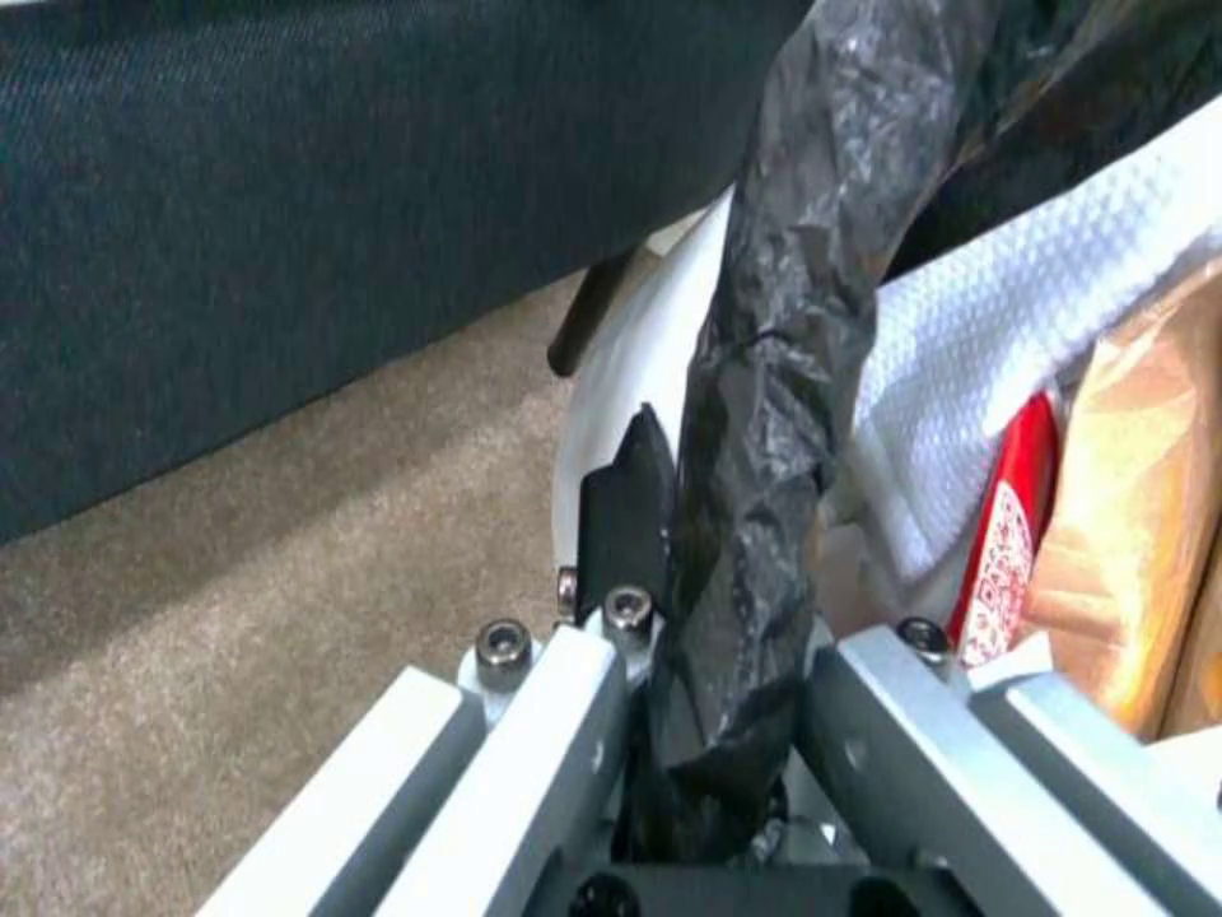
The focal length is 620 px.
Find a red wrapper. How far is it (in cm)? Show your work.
Pixel: (1006, 547)
Endpoints: (979, 522), (1040, 539)
Span in pixels = √((1040 - 979)² + (539 - 522)²) = 63 px
Physical span ≈ 1.4 cm
Depth = focal length × physical span / span in pixels = 620 × 1.4 / 63 = 13.8 cm
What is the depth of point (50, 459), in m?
0.17
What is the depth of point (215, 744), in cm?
35.5
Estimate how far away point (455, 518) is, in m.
0.44
